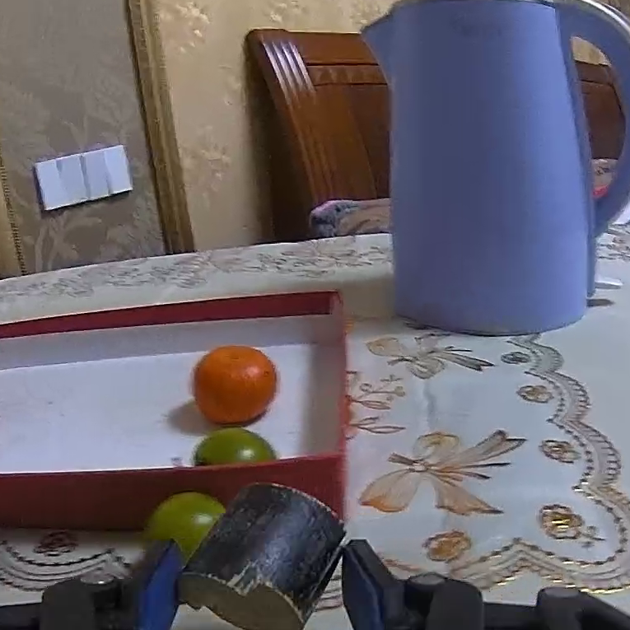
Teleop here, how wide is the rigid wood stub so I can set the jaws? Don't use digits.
three centimetres
